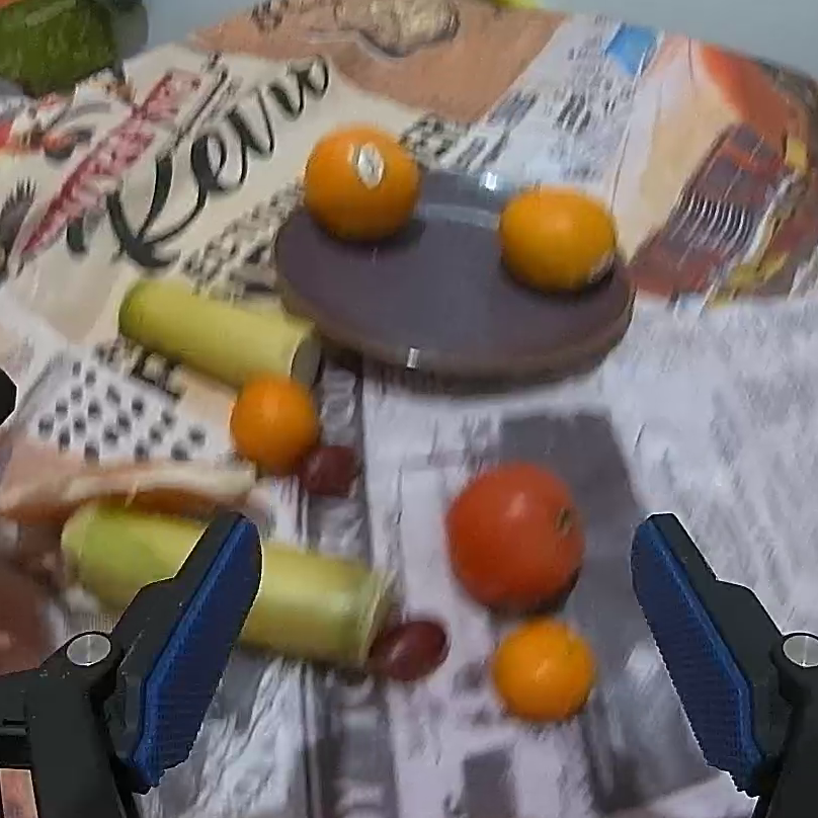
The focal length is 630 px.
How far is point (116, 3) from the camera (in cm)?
126.7
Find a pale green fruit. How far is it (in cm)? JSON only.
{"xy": [219, 330], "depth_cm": 27.0}
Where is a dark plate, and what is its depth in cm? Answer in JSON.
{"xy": [450, 316], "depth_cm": 31.5}
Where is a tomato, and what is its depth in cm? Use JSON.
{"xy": [515, 533], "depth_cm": 19.8}
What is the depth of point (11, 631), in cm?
16.9
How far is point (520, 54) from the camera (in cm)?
55.8
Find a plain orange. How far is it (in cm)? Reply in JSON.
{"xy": [556, 237], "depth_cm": 31.2}
